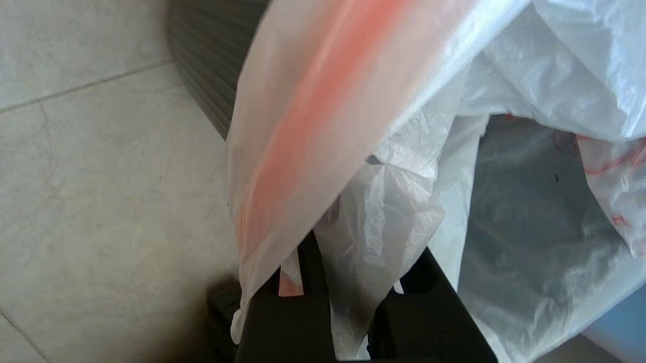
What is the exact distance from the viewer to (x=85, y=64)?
31.9 cm

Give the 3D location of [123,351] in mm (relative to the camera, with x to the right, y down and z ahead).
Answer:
(-252, 215, 476)

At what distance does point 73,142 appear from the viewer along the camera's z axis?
0.338m

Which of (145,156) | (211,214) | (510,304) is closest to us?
(510,304)

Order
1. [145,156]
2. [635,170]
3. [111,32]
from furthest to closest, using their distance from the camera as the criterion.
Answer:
[145,156]
[111,32]
[635,170]

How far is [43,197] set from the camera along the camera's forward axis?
342 mm

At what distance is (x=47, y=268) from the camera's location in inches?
14.64

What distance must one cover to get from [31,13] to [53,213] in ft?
0.568

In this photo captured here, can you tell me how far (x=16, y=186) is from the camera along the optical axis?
325 mm

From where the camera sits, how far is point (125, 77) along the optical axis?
1.124 ft

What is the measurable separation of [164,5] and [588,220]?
0.347 metres

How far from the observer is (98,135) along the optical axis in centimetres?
34.9

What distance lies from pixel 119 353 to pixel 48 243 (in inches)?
7.51

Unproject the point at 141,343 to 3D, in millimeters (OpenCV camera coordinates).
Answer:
(-234, 209, 488)

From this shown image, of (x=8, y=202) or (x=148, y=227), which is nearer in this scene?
(x=8, y=202)

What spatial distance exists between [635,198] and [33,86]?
400 mm

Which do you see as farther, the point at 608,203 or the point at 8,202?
the point at 8,202

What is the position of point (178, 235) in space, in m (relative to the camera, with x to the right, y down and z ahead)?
(-0.169, 0.063, 0.450)

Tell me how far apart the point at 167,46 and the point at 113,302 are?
291 mm

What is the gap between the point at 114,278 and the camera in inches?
16.64

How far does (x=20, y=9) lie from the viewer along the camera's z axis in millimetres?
281

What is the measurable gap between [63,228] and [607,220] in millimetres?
425

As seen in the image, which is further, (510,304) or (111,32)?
(111,32)
